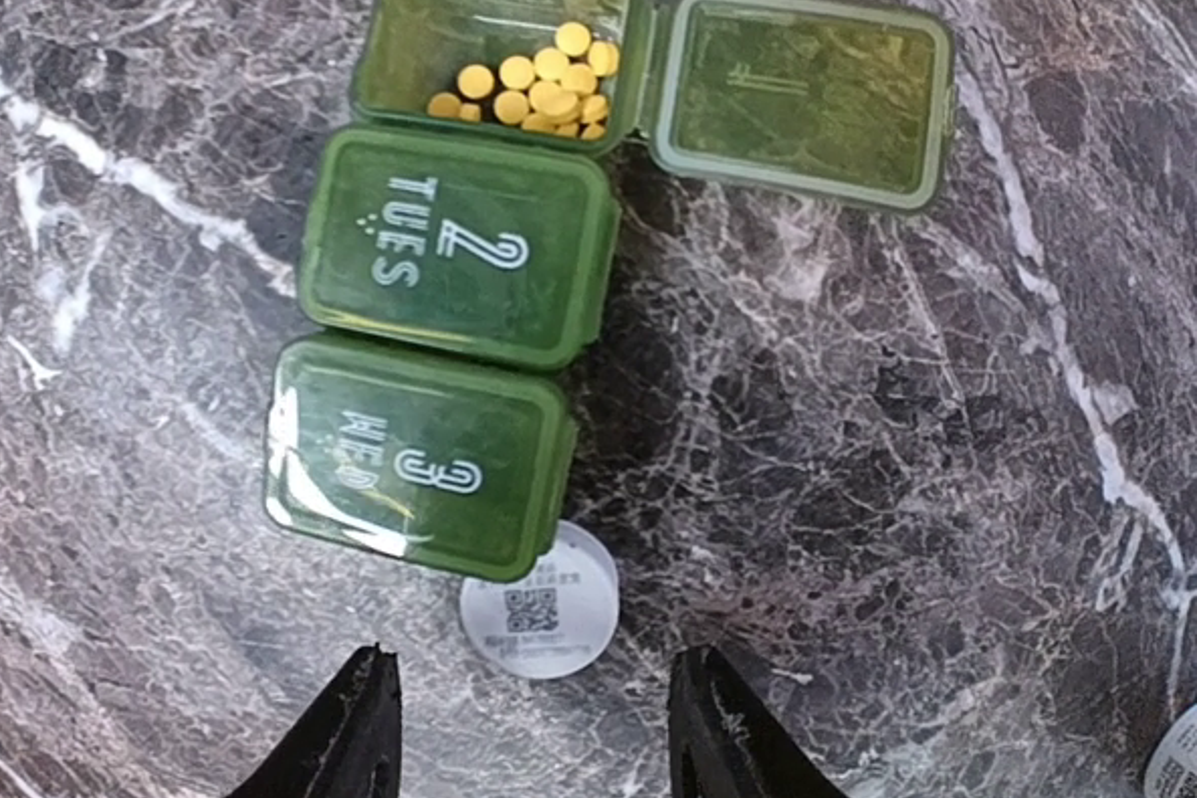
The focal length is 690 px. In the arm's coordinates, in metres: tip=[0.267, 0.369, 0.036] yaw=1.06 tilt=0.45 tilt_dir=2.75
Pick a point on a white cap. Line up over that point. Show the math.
White cap: at (543, 625)
Spot straight below the gripper: (538, 651)
Error right in the picture ≈ 0.001 m
Error up in the picture ≈ 0.005 m
Picture right, in the arm's axes = (cos(yaw), sin(yaw)) = (cos(1.06), sin(1.06)) = (0.489, 0.872)
Picture up, in the arm's axes = (-sin(yaw), cos(yaw)) = (-0.872, 0.489)
Move = error right × picture right + error up × picture up = 0.001 × (0.489, 0.872) + 0.005 × (-0.872, 0.489) = (-0.004, 0.003) m
New position = tip + move = (0.267, 0.369) + (-0.004, 0.003) = (0.263, 0.372) m
Distance to move = √((-0.004)² + 0.003²) = 0.005 m
Lined up before moving (within 0.02 m)? 0.005 < 0.02, so yes
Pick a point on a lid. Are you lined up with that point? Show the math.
Lid: at (426, 459)
Spot straight below the gripper: (538, 651)
Error right in the picture ≈ -0.014 m
Error up in the picture ≈ 0.035 m
Picture right, in the arm's axes = (cos(yaw), sin(yaw)) = (cos(1.06), sin(1.06)) = (0.489, 0.872)
Picture up, in the arm's axes = (-sin(yaw), cos(yaw)) = (-0.872, 0.489)
Move = error right × picture right + error up × picture up = -0.014 × (0.489, 0.872) + 0.035 × (-0.872, 0.489) = (-0.037, 0.005) m
New position = tip + move = (0.267, 0.369) + (-0.037, 0.005) = (0.230, 0.374) m
Distance to move = √((-0.037)² + 0.005²) = 0.037 m
Lined up (within 0.02 m)? 0.037 ≥ 0.02, so no
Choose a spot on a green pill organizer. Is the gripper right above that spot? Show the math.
Green pill organizer: at (796, 93)
Spot straight below the gripper: (538, 651)
Error right in the picture ≈ 0.036 m
Error up in the picture ≈ 0.083 m
Picture right, in the arm's axes = (cos(yaw), sin(yaw)) = (cos(1.06), sin(1.06)) = (0.489, 0.872)
Picture up, in the arm's axes = (-sin(yaw), cos(yaw)) = (-0.872, 0.489)
Move = error right × picture right + error up × picture up = 0.036 × (0.489, 0.872) + 0.083 × (-0.872, 0.489) = (-0.055, 0.072) m
New position = tip + move = (0.267, 0.369) + (-0.055, 0.072) = (0.212, 0.441) m
Distance to move = √((-0.055)² + 0.072²) = 0.091 m
Lined up (within 0.02 m)? 0.091 ≥ 0.02, so no
